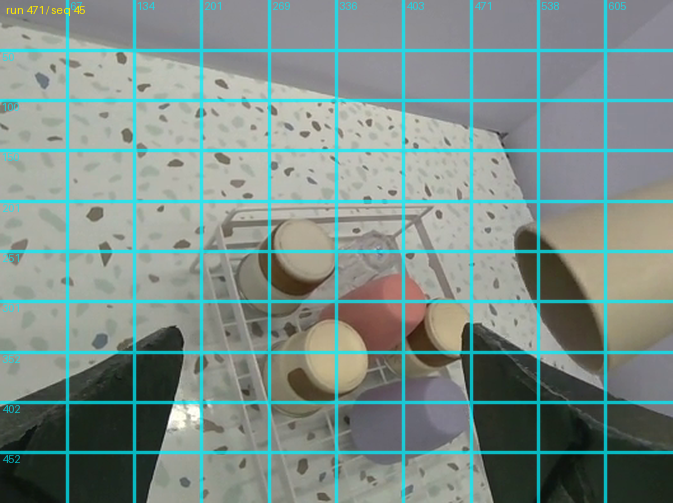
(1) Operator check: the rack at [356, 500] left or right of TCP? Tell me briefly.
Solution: It's right for the rack at [356, 500].
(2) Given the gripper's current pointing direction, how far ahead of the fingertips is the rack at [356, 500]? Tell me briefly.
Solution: 6.7 cm or so.
